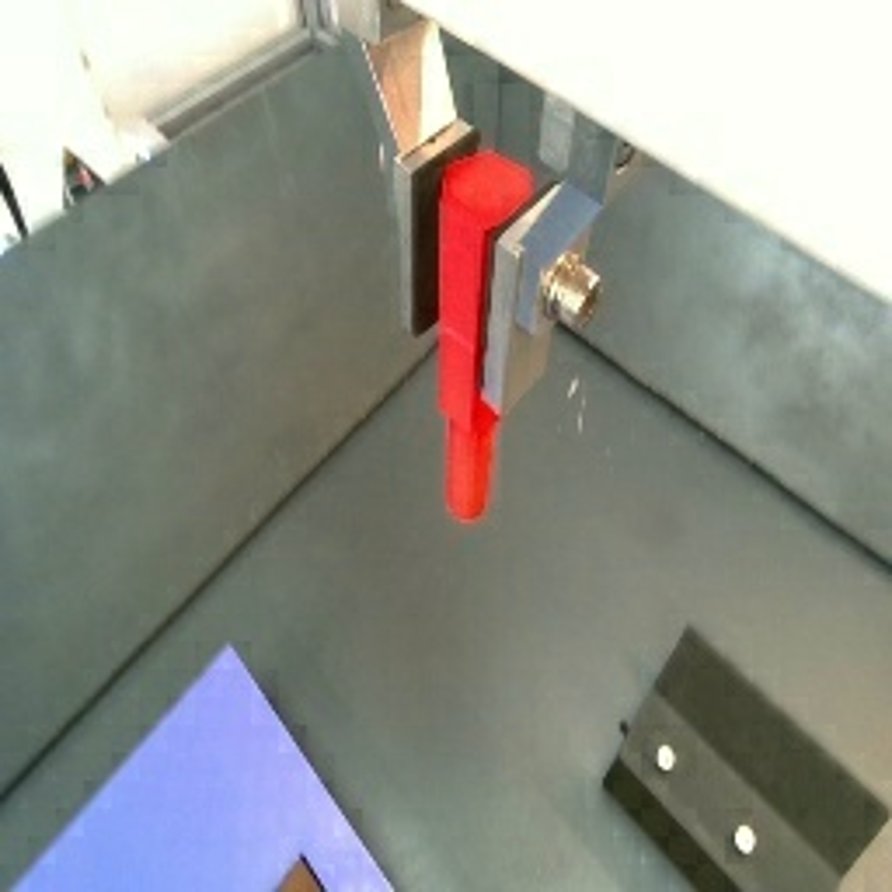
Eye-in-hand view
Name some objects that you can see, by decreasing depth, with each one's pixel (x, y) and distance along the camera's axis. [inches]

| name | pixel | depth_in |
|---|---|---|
| black metal bracket | [716, 775] | 12.9 |
| purple board | [221, 796] | 11.4 |

